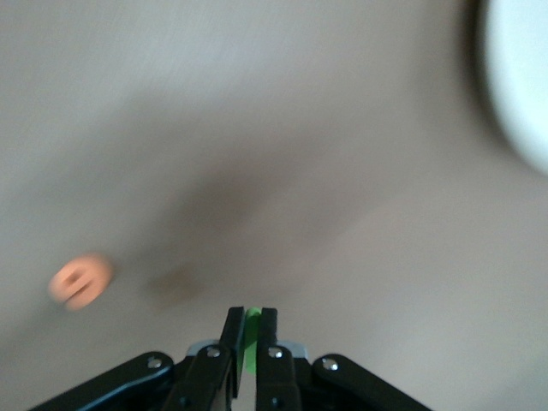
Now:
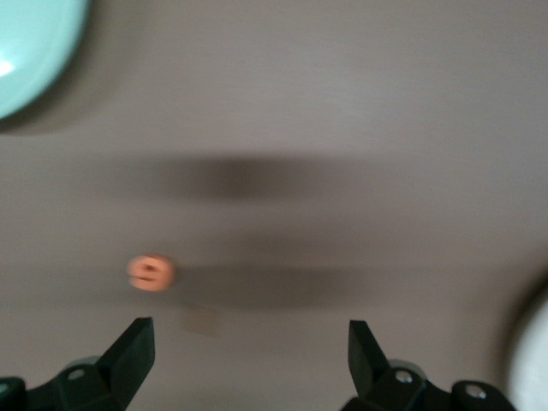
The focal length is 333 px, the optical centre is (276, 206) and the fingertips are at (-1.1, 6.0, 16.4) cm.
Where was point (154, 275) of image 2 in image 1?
[85, 281]
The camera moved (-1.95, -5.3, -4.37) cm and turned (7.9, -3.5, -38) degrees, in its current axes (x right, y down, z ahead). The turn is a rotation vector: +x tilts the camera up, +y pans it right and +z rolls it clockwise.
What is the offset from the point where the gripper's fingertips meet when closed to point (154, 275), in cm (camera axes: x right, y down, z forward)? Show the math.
In image 1: (85, 281)
Lens distortion: small
With the camera's turn undone = (85, 281) rotated by (-7.9, 3.5, 38) degrees = (88, 197)
Disparity in y = 197 - 275 = -78 px
Pixels from centre = 197 - 206 = -9 px
Depth = (focal length × move down - pixels from centre × move ahead) / disparity = (333 × (-5.3) - (-9) × (-4.37)) / (-78) = (-1764.9 - 39.33) / (-78) = -1804.23 / (-78) = 23.1 cm
Right of the camera = (x - centre x) × depth / focal length = (154 - 276) × 23.1 / 333 = -8.5 cm
Down from the camera = (y - centre y) × depth / focal length = (275 - 206) × 23.1 / 333 = 4.8 cm
Offset = (right, down, depth) - fingertips = (-8.5, 4.8, 23.1) - (-1.1, 6.0, 16.4) = (-7.4, -1.2, 6.7) cm
If I closed now, would that point be between the fingertips? no
